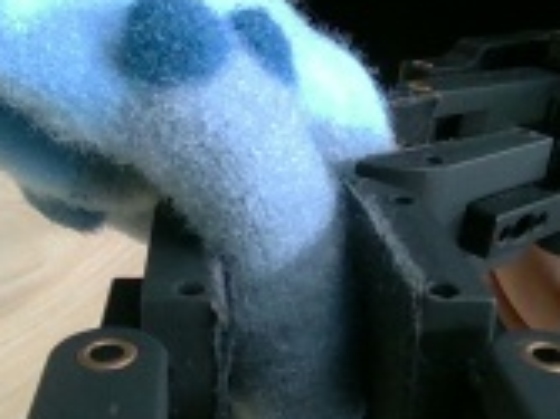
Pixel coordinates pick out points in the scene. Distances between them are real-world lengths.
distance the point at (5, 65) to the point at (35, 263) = 8.5 inches
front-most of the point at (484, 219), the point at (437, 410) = The point at (437, 410)
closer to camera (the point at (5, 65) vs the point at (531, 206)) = The point at (5, 65)
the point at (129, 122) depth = 3.3 inches
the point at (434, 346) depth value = 2.9 inches
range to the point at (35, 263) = 11.1 inches
